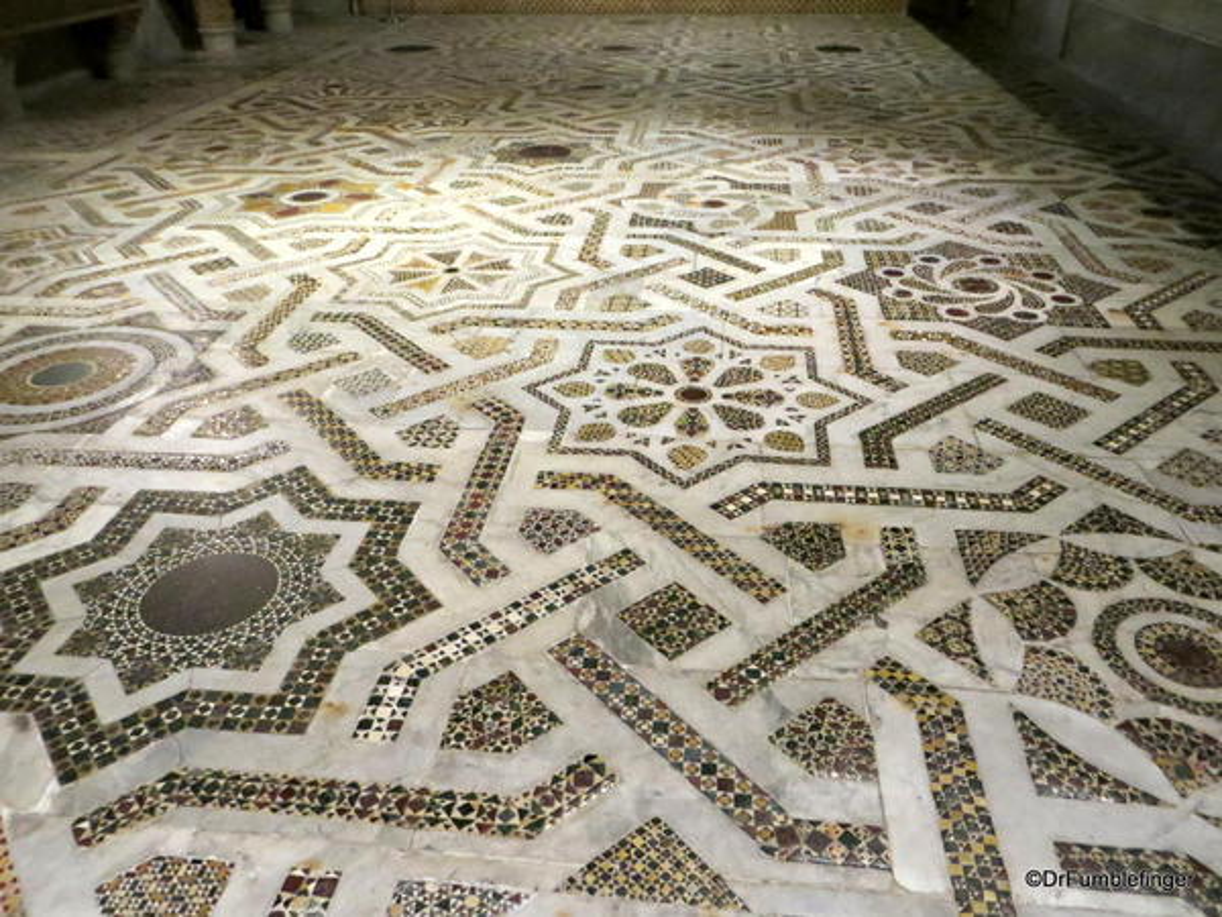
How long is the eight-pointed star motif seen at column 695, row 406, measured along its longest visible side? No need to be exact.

Around 0.7 m

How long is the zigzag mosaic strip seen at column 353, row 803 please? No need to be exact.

Around 0.7 m

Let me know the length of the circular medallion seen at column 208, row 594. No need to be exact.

Around 0.2 m

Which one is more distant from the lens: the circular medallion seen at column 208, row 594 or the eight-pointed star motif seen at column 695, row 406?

The eight-pointed star motif

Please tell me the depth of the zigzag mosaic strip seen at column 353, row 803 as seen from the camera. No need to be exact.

Around 1.5 m

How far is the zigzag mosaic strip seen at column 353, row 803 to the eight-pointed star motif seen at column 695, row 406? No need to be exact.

Around 1.2 m

